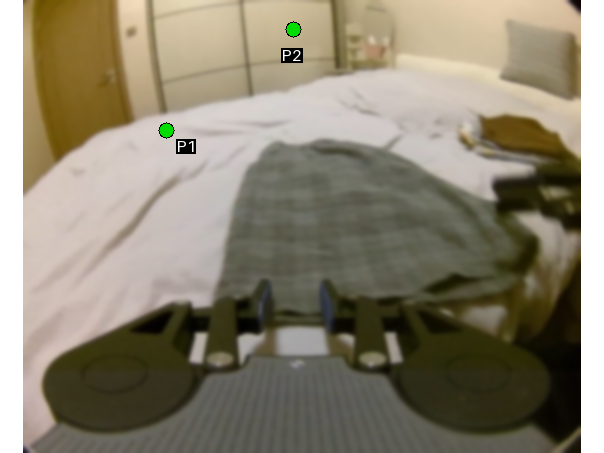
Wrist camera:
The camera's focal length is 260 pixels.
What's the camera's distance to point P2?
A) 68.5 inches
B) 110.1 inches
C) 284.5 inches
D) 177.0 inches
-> A) 68.5 inches
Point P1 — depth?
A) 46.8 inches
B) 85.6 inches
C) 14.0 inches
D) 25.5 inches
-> D) 25.5 inches
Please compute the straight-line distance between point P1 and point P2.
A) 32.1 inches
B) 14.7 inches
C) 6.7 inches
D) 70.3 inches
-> D) 70.3 inches
